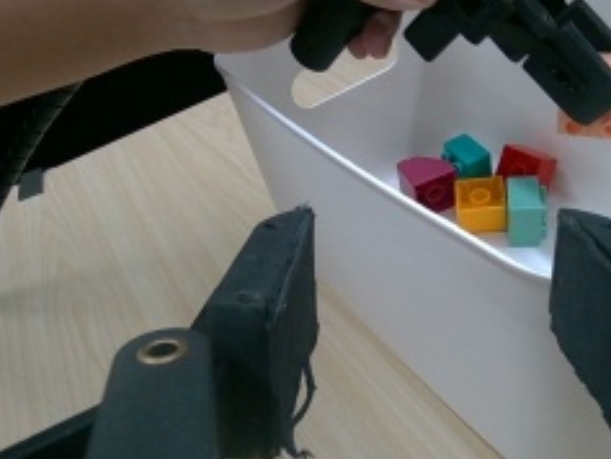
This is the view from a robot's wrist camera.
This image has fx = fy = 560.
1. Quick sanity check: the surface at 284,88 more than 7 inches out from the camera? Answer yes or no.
Yes.
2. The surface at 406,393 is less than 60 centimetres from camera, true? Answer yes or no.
Yes.
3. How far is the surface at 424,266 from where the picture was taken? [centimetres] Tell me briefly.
The distance from the camera to the surface at 424,266 is 19.3 centimetres.
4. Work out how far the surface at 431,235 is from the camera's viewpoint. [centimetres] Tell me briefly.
Relative to the camera, the surface at 431,235 sits at a depth of 17.2 centimetres.
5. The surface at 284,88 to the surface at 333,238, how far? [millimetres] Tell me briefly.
A string stretched from the surface at 284,88 to the surface at 333,238 would measure 117 millimetres.
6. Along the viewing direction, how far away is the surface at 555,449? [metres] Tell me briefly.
The surface at 555,449 appears at a camera distance of 0.199 metres.
